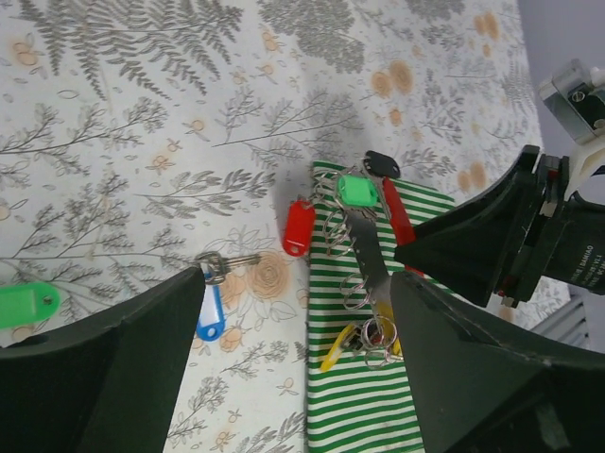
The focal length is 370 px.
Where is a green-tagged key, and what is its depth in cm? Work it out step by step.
Pixel: (30, 302)
Endpoints: (25, 284), (32, 323)
Span in pixels = √((32 − 25)² + (323 − 284)²) = 40 px
True span ≈ 2.2 cm
Distance = focal length × true span / span in pixels = 370 × 2.2 / 40 = 20.4 cm
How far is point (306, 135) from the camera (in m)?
0.334
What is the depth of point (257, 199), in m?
0.298
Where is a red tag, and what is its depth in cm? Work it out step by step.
Pixel: (301, 214)
Endpoints: (293, 256), (304, 200)
Span in pixels = √((304 − 293)² + (256 − 200)²) = 57 px
True span ≈ 4.8 cm
Distance = focal length × true span / span in pixels = 370 × 4.8 / 57 = 31.2 cm
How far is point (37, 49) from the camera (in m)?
0.219
